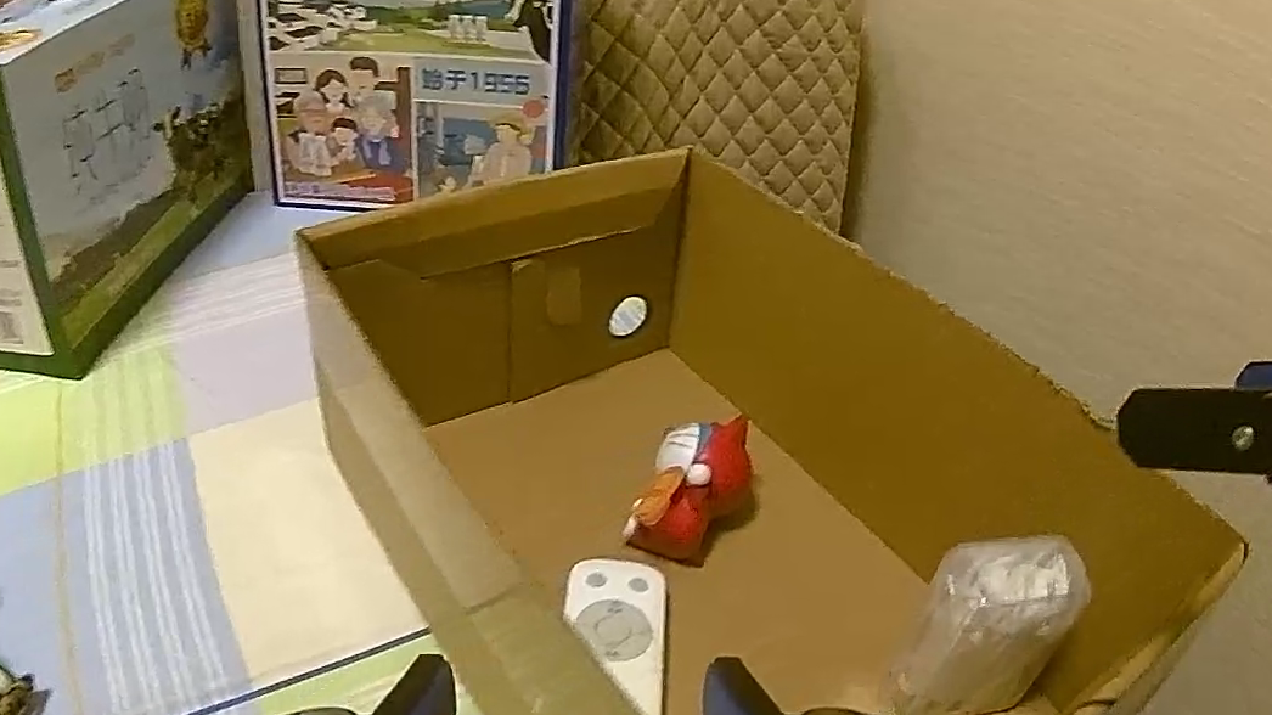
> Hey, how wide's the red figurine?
43 millimeters
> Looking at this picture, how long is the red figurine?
67 millimeters
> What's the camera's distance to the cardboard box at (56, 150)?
419 millimeters
